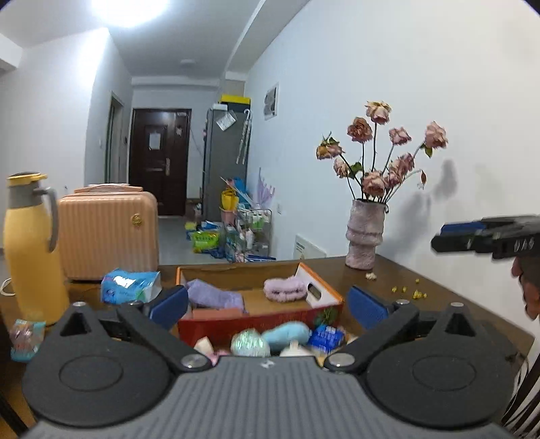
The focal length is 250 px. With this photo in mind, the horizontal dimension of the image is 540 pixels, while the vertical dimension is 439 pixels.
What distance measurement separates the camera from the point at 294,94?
1841 mm

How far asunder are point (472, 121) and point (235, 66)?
3413 mm

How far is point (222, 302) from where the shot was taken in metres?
0.537

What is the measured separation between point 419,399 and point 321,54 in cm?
184.3

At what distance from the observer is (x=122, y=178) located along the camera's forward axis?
384.9 cm

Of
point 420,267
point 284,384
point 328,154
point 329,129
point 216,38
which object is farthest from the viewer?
point 216,38

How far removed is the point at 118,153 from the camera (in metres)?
3.485

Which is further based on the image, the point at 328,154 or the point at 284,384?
the point at 328,154

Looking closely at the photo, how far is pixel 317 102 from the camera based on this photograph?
4.958ft

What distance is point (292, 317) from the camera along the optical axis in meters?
0.444

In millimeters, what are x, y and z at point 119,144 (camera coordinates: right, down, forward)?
(-2475, -1333, 3493)

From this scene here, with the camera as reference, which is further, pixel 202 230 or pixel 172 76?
pixel 172 76

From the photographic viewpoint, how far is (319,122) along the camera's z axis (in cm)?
151.5

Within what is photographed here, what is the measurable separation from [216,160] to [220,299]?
2.743 meters

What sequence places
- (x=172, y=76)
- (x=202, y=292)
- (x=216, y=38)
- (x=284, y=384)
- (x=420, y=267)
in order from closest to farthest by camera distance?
(x=284, y=384) → (x=202, y=292) → (x=420, y=267) → (x=216, y=38) → (x=172, y=76)

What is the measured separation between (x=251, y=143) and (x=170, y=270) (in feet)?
8.367

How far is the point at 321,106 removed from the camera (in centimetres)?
146.7

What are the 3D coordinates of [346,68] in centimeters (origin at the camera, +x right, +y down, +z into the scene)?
(43.2, -87.6, 116.6)

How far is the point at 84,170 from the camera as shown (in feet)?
7.025

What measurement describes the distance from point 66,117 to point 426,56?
10.164 feet

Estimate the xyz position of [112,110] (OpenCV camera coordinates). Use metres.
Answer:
(-2.385, -1.743, 3.017)

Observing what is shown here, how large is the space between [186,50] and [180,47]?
0.140 metres

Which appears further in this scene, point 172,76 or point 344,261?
point 172,76
